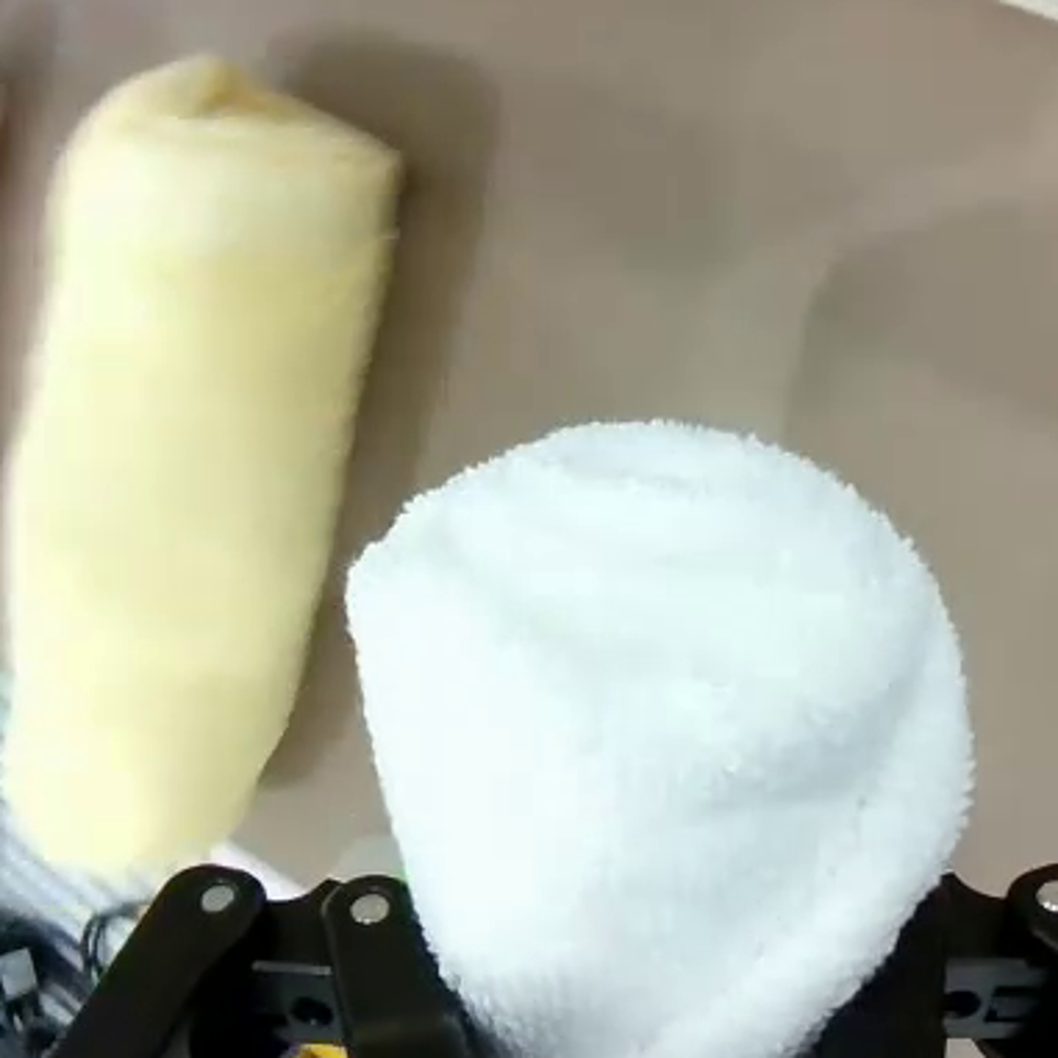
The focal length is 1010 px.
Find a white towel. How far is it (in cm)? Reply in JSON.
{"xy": [662, 670], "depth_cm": 8.9}
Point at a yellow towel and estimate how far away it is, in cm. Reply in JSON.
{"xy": [217, 212], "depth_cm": 19.3}
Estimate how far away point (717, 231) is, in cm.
22.6
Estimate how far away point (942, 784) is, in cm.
9.6
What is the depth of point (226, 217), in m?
0.195
